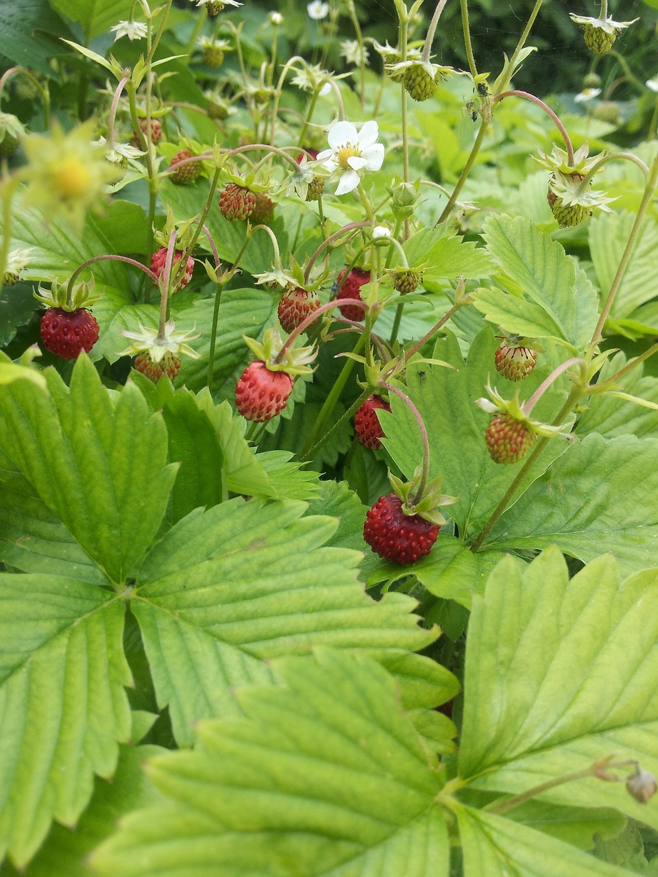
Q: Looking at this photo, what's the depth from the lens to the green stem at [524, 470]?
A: Approx. 0.18 m
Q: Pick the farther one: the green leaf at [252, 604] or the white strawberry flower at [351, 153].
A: The white strawberry flower
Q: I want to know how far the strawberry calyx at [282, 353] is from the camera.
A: Approx. 0.18 m
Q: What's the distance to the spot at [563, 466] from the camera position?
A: Approx. 0.20 m
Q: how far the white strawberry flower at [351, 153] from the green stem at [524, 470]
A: Approx. 0.07 m
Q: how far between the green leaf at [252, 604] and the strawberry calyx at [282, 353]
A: Approx. 0.04 m
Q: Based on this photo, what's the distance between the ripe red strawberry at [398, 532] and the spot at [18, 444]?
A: Approx. 0.06 m
